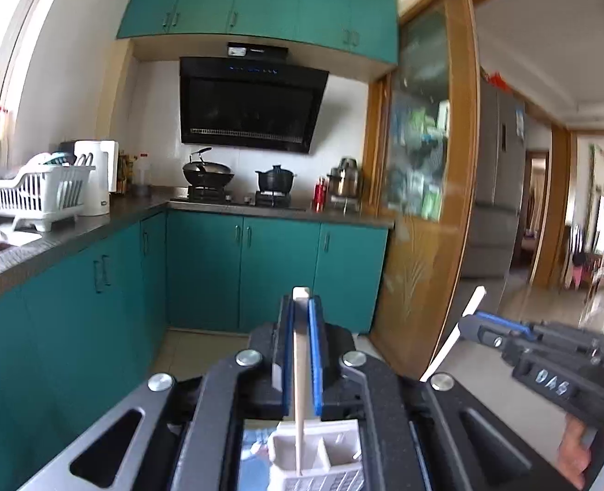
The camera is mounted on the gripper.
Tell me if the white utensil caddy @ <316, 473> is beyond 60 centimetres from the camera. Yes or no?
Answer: No
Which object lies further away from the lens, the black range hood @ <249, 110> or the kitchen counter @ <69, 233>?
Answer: The black range hood
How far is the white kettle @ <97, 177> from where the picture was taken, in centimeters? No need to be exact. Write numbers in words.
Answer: Seventy-four centimetres
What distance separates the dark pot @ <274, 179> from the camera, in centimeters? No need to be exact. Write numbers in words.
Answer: One hundred sixty-six centimetres
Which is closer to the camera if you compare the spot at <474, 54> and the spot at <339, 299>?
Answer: The spot at <474, 54>
